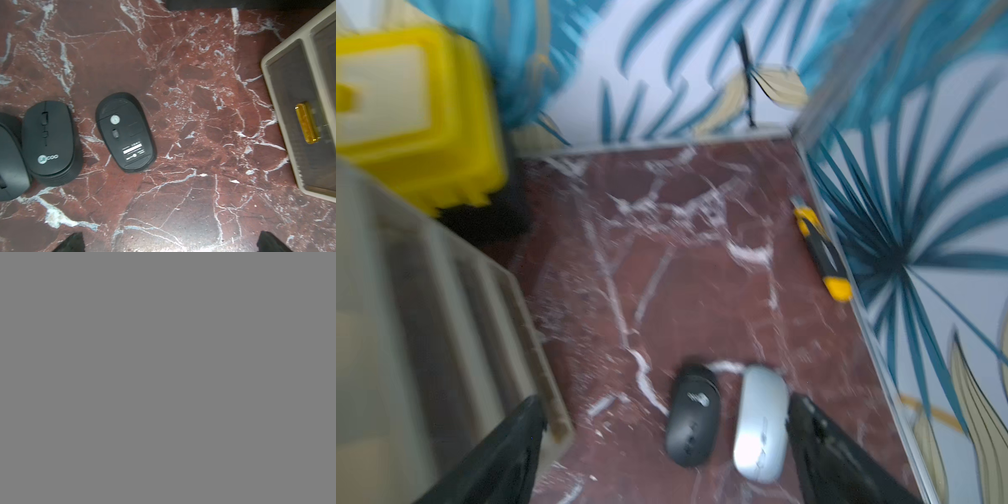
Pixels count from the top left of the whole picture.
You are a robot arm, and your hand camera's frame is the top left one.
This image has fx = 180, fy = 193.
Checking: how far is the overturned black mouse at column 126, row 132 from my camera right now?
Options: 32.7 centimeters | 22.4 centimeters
22.4 centimeters

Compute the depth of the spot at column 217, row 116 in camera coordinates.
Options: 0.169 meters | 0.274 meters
0.274 meters

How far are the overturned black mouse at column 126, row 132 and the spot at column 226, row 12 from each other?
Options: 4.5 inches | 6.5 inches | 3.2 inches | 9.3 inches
9.3 inches

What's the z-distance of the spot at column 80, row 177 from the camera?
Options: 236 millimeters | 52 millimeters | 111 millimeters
236 millimeters

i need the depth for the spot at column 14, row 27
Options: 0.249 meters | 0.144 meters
0.249 meters

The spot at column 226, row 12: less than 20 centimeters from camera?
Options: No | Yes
No

